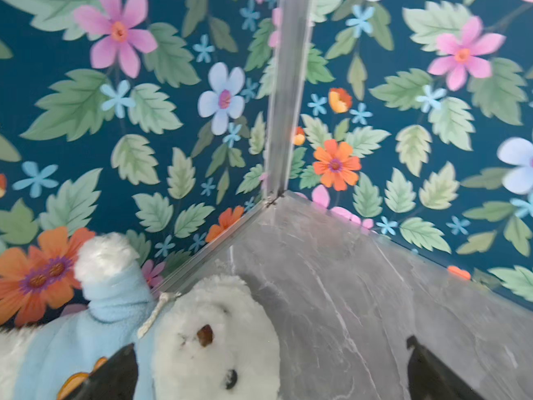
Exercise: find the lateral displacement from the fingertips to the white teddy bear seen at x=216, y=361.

4.6 centimetres left

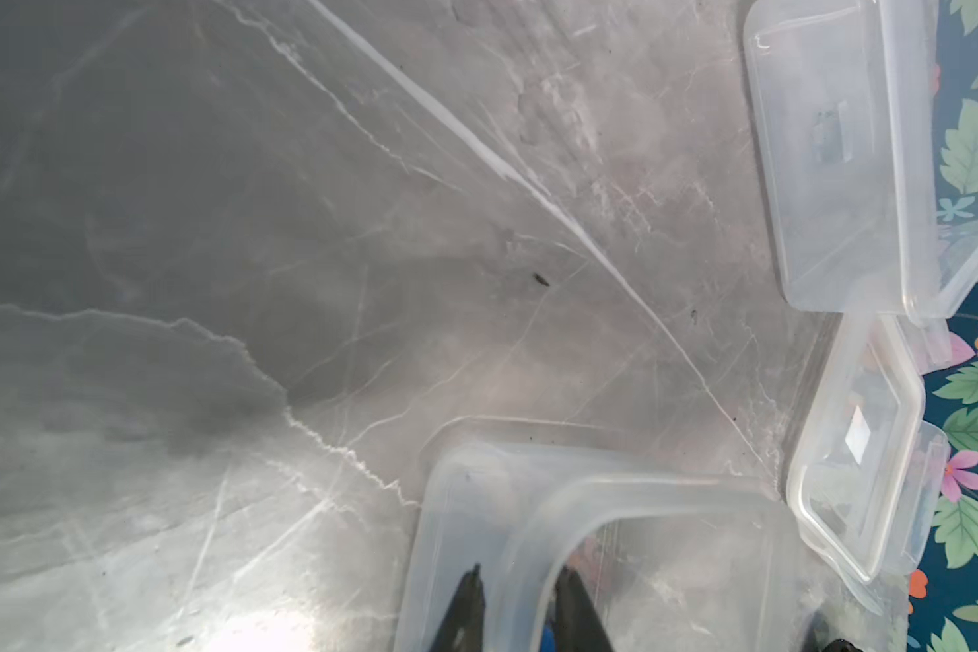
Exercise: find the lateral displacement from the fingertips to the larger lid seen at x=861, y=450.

25.5 centimetres right

